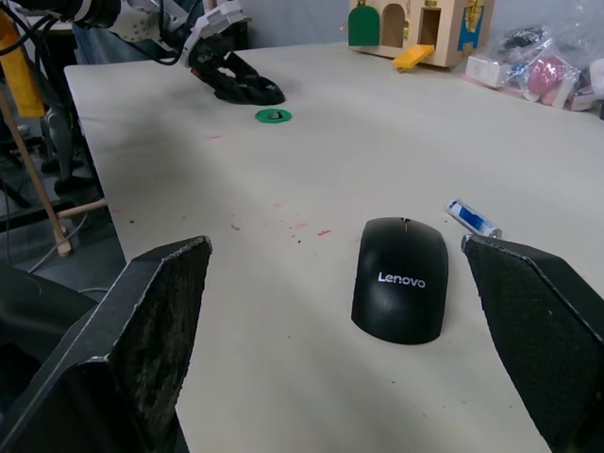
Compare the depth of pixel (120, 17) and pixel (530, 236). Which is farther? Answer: Pixel (120, 17)
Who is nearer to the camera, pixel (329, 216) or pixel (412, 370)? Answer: Pixel (412, 370)
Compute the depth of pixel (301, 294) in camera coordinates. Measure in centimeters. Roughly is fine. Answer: 23 centimeters
